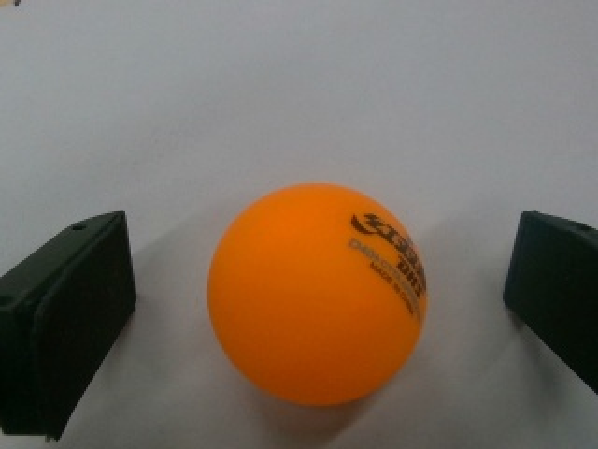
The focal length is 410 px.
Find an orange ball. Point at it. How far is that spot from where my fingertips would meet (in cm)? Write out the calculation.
Where the fingertips would meet: pixel (313, 247), depth ≈ 11.2 cm
Orange ball: pixel (316, 279), depth ≈ 6.1 cm
Forward = object depth - fingertip depth = 6.1 - 11.2 = -5.1 cm
Right of the fingertips ≈ -0.4 cm
Down from the fingertips ≈ 0.2 cm
Straight-line distance = sqrt(forward^2 + right^2 + down^2) = sqrt((-5.1)^2 + (-0.4)^2 + 0.2^2) = 5.1 cm
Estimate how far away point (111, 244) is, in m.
0.08
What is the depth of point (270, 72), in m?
0.13
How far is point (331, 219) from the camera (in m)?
0.06
